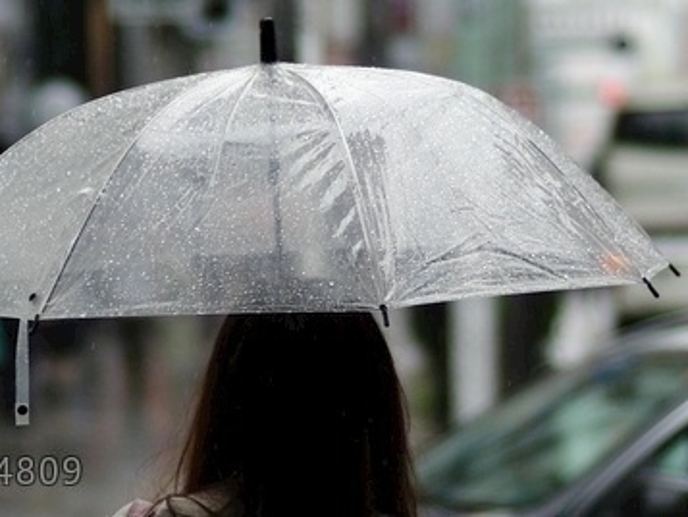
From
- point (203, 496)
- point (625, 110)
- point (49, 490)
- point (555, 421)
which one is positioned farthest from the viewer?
point (625, 110)

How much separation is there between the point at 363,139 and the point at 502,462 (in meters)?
3.69

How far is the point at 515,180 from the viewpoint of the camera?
10.5 feet

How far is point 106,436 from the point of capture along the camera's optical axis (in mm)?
15863

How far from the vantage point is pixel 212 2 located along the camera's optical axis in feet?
38.3

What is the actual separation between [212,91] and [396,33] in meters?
14.5

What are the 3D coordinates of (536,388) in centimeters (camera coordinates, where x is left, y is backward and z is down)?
(-66, -756, 44)

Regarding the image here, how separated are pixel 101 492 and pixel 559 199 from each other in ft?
31.8

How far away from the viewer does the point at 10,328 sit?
1096cm

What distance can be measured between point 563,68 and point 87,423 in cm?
567

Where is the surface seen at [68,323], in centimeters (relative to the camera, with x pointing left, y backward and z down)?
(218, -1743, 51)

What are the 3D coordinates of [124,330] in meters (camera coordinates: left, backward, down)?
(2.04, -20.48, 0.67)

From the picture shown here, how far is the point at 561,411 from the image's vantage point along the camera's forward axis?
689 cm

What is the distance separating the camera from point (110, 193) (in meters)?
3.07

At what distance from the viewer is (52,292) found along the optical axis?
9.83 feet

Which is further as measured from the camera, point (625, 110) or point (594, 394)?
point (625, 110)

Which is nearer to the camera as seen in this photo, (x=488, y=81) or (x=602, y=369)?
(x=602, y=369)

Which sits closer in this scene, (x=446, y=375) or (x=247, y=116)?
(x=247, y=116)

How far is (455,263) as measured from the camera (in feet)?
9.96

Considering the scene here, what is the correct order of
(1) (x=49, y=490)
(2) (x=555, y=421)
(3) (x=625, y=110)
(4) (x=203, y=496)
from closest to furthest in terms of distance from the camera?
(4) (x=203, y=496) → (2) (x=555, y=421) → (1) (x=49, y=490) → (3) (x=625, y=110)

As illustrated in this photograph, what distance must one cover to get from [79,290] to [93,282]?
0.9 inches

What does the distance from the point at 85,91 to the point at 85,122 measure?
21.7 meters

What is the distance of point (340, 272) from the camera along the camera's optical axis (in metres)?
2.89
